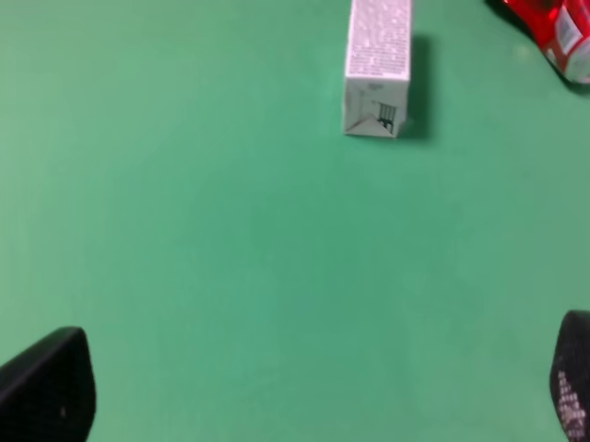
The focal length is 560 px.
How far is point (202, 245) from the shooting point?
0.37m

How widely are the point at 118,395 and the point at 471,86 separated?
33.0cm

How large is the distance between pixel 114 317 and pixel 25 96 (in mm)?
200

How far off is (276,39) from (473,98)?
16.3 cm

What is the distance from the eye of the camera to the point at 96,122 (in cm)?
41.9

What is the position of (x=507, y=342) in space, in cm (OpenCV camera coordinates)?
(12.5, 7.1, 33.9)

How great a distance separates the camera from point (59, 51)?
0.45 metres

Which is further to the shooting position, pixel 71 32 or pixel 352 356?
pixel 71 32

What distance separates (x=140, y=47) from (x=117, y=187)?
0.428 feet

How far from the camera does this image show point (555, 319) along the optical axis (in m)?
0.34

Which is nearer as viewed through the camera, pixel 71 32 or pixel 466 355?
pixel 466 355

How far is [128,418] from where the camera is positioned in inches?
12.67

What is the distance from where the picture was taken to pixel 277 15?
0.47 meters

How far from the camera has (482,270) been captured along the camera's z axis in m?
0.36

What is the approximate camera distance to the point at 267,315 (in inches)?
13.72

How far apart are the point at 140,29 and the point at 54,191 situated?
158 mm

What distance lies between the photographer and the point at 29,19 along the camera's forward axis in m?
0.47

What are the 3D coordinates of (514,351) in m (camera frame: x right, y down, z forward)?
(0.128, 0.076, 0.336)

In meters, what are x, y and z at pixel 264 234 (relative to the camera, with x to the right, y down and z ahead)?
(-0.024, 0.007, 0.375)

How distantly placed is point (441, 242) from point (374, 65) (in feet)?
0.40
